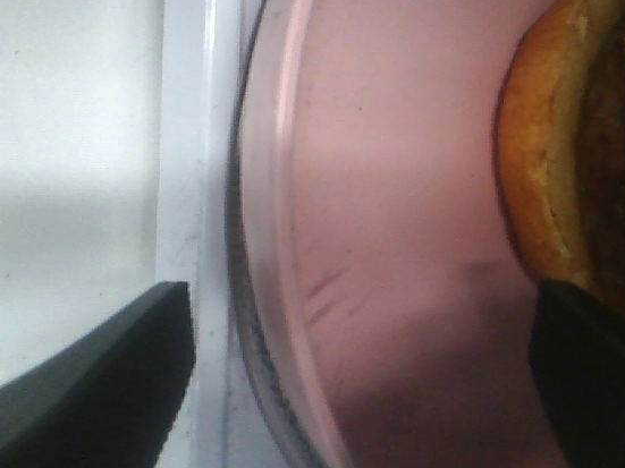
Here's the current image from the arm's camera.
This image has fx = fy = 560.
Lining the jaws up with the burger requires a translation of 6.2 centimetres to the right and 4.1 centimetres up.
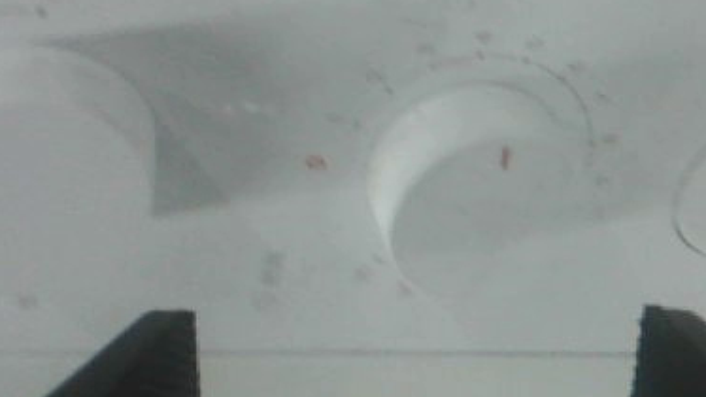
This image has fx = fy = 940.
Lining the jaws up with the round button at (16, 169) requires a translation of 5.7 centimetres to the left and 1.8 centimetres up.
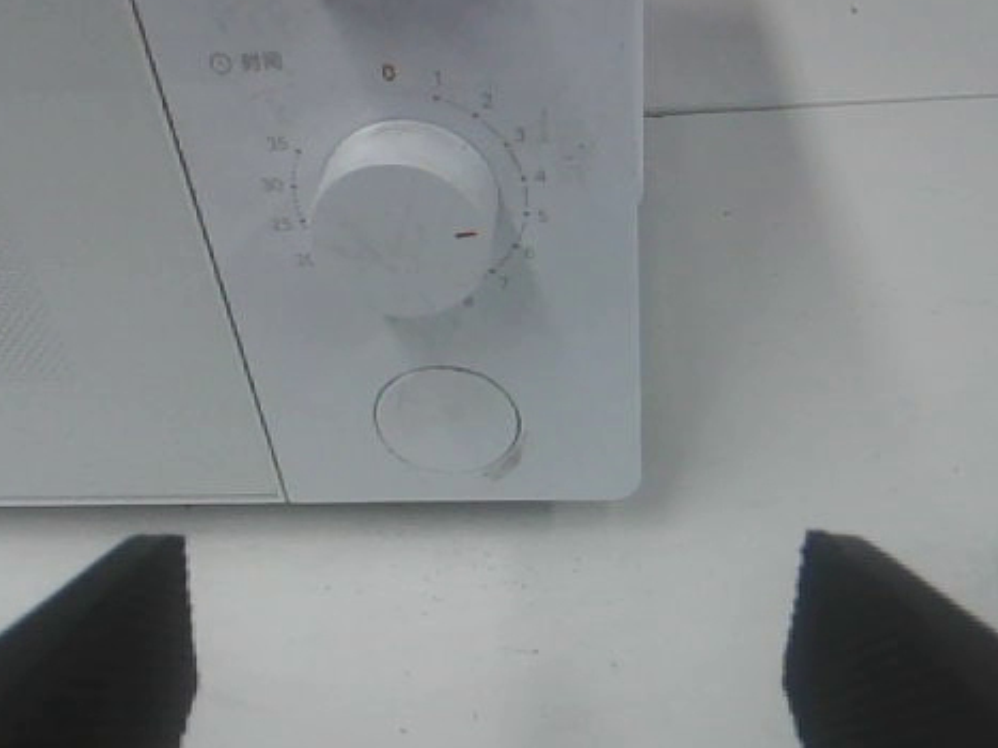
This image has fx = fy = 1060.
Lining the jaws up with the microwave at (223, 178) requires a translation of 5.2 centimetres to the left and 2.4 centimetres up.
